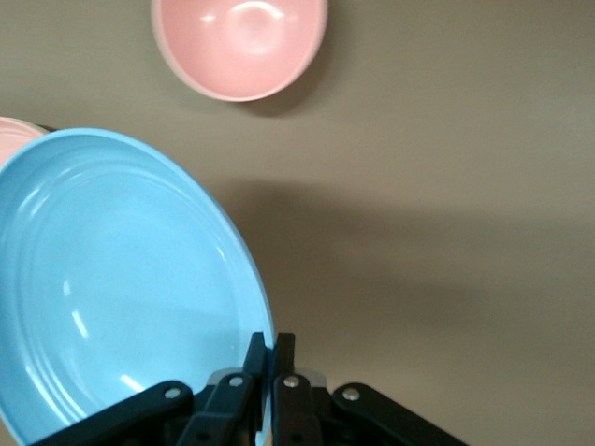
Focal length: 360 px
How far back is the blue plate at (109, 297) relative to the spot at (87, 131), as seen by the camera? 2.9 centimetres
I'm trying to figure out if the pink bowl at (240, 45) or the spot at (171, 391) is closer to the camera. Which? The spot at (171, 391)
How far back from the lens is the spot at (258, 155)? 35.8 centimetres
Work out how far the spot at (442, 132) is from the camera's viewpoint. 33.7 centimetres
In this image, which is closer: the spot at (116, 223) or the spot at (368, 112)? The spot at (116, 223)
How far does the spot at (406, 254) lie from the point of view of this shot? 36.1 centimetres
